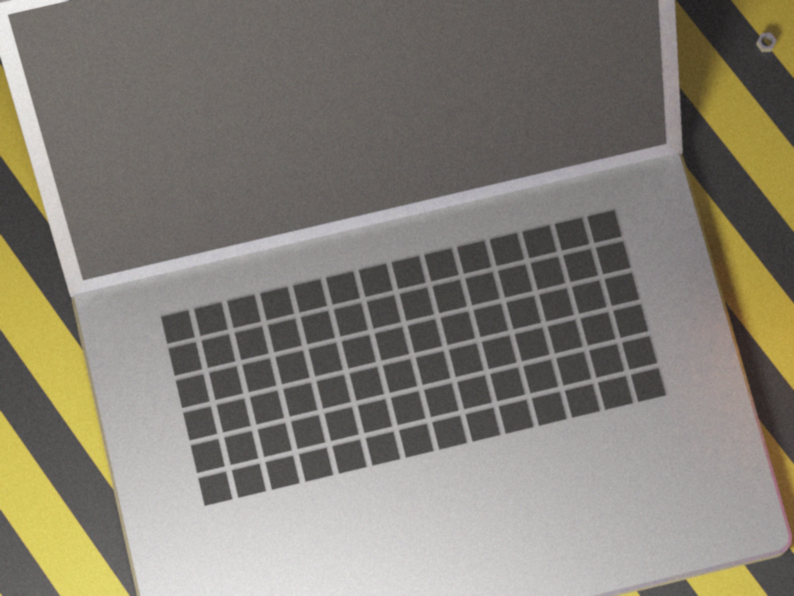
<question>How far away does the laptop seen at x=393, y=294 sit from the point where this was shot? Answer in cm. No need to be exact. Spell it out.</question>
<answer>one hundred fifty-nine centimetres</answer>
<question>How far away does the nut seen at x=766, y=36 sit from the point where this was shot? Answer in cm. No need to be exact. Spell it out.</question>
<answer>one hundred sixty-four centimetres</answer>
<question>How far away does the surface at x=541, y=594 sit from the point where this was shot? Answer in cm. No need to be exact. Spell it out.</question>
<answer>one hundred fifty-five centimetres</answer>
<question>How far away does the surface at x=552, y=545 sit from the point where this was shot? Answer in cm. No need to be exact. Spell it out.</question>
<answer>one hundred fifty-five centimetres</answer>
<question>How far away does the surface at x=486, y=58 sit from the point where this was shot? Answer in cm. No need to be exact. Spell it out.</question>
<answer>one hundred fifty-three centimetres</answer>
<question>How far away does the surface at x=329, y=476 sit from the point where this was shot? Answer in cm. No need to be exact. Spell it out.</question>
<answer>one hundred fifty-six centimetres</answer>
<question>Give the 3D distance separating the surface at x=486, y=58 and the nut seen at x=766, y=36. Answer in cm. No need to be exact. Spell it out.</question>
<answer>twenty centimetres</answer>
<question>How far do you reckon the surface at x=541, y=594 is from the surface at x=464, y=7? Answer in cm. No need to be exact. Spell it out.</question>
<answer>thirty-two centimetres</answer>
